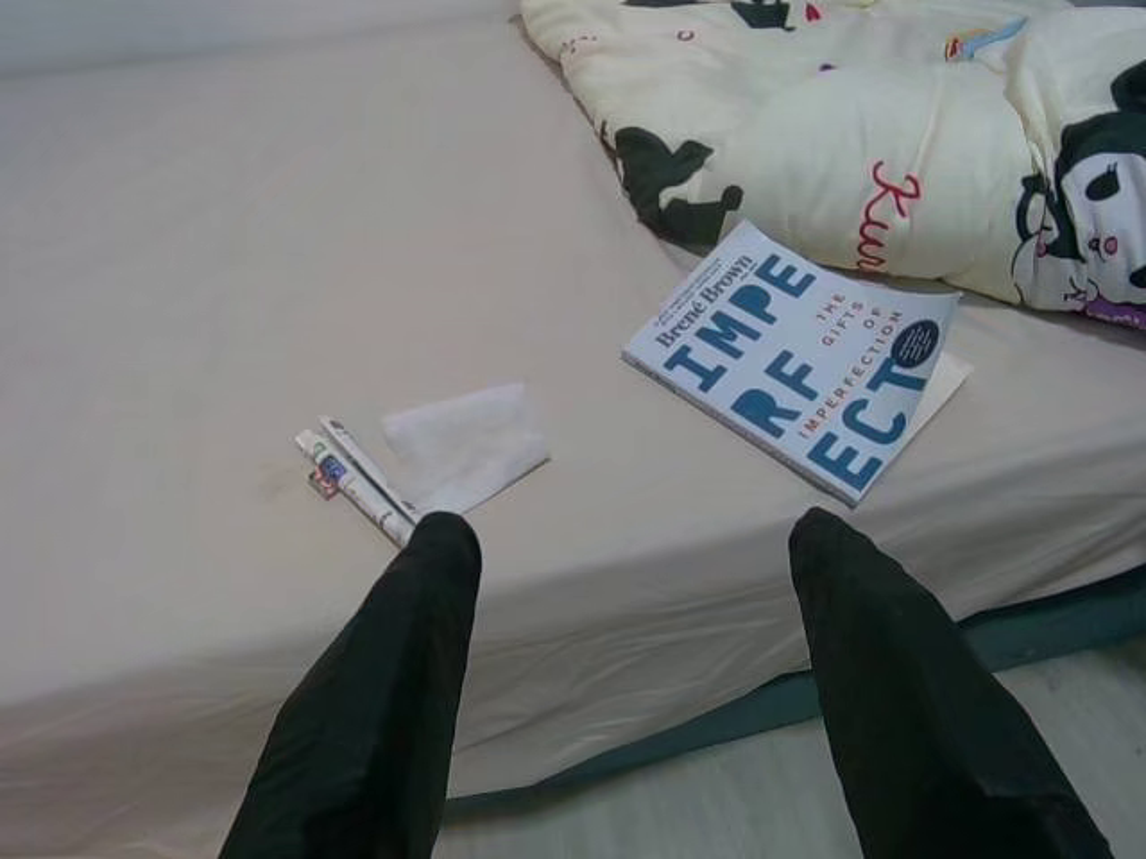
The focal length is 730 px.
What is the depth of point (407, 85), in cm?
81.8
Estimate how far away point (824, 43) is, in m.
0.745
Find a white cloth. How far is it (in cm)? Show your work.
Pixel: (468, 446)
Edge pixels: (403, 471), (540, 430)
Span in the image = √((540 − 403)² + (471 − 430)²) = 143 px
Physical span ≈ 9.2 cm
Depth = focal length × physical span / span in the image = 730 × 9.2 / 143 = 47.0 cm
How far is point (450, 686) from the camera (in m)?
0.088
